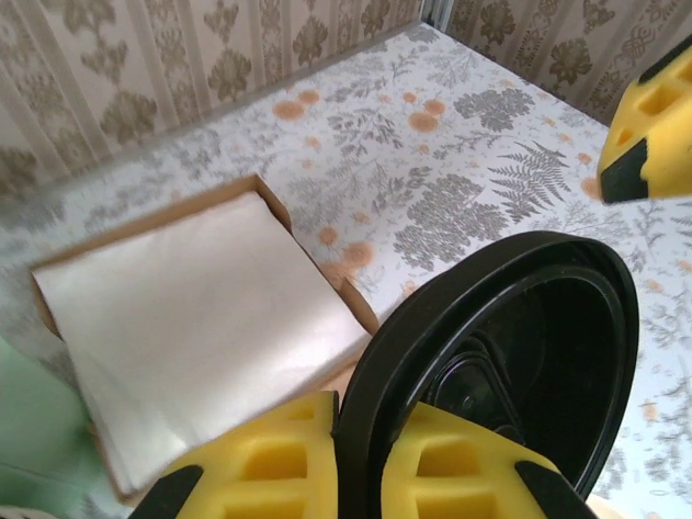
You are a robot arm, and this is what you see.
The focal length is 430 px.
How much is the distance from point (192, 121) to point (309, 401)?
[A] 21.5 in
[B] 11.1 in
-> [A]
Can you estimate how far point (671, 364) is from point (57, 58)?
[A] 12.9 in
[B] 106.3 in
[C] 52.6 in
[D] 26.0 in
-> [D]
what depth is point (574, 133) at
[A] 50.2 in
[B] 23.4 in
-> [B]
Point (401, 230) vs point (309, 401), which is nearer the lens?
[A] point (401, 230)
[B] point (309, 401)
-> [B]
Tell me the distance from the viewpoint to point (400, 413).
[A] 0.4 in
[B] 2.6 in
[C] 0.7 in
[D] 1.4 in
-> [B]
Length of the straight line joining point (401, 230) and point (400, 413)?
[A] 29.7 in
[B] 16.2 in
-> [B]
How far back from the lens is point (57, 58)?
[A] 9.9 in
[B] 26.3 in
[C] 16.1 in
[D] 6.0 in
-> [C]
